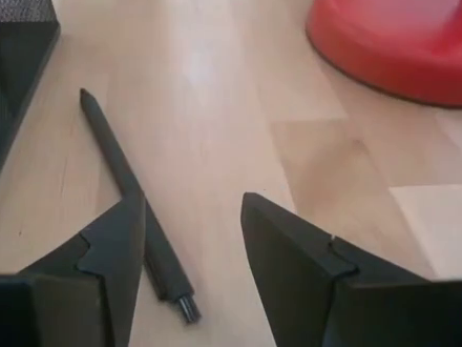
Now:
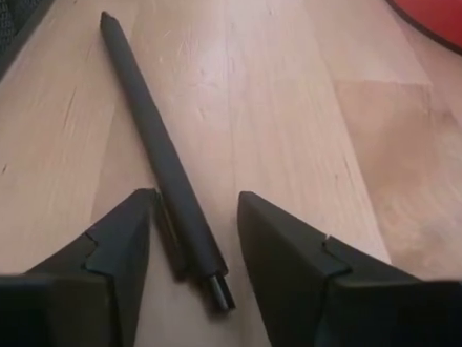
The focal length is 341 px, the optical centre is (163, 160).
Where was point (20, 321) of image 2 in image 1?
on the gripper
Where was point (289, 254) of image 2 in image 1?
on the gripper
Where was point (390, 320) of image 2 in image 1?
on the gripper
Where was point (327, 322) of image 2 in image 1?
on the gripper
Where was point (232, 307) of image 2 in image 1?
moved
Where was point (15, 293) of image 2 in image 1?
on the gripper
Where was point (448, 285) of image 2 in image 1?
on the gripper
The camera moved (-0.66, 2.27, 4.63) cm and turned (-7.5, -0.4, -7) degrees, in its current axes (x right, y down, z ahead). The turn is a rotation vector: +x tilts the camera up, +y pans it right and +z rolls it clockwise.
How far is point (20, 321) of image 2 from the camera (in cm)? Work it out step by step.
In image 1: it moves with the camera, so can't triangulate
Depth: about 3.5 cm
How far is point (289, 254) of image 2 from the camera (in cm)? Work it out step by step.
In image 1: it moves with the camera, so can't triangulate
Depth: about 7.3 cm
